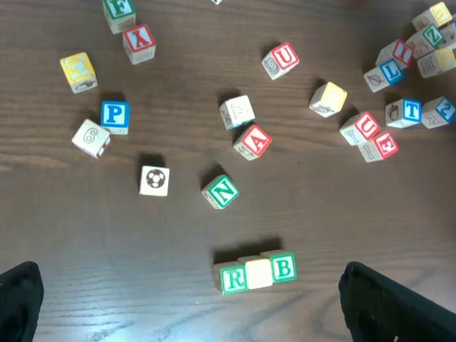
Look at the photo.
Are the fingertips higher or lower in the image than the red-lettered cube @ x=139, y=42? In the image, the fingertips appear lower than the red-lettered cube @ x=139, y=42.
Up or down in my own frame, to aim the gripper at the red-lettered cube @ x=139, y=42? Go up.
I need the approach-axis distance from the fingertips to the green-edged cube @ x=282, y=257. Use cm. Approx. 20.5 cm.
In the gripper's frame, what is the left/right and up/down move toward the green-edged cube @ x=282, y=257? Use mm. Move 109 mm to the right and 174 mm down.
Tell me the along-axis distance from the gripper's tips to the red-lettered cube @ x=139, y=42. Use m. That'd be 0.315 m.
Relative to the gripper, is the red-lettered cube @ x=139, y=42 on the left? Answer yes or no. yes
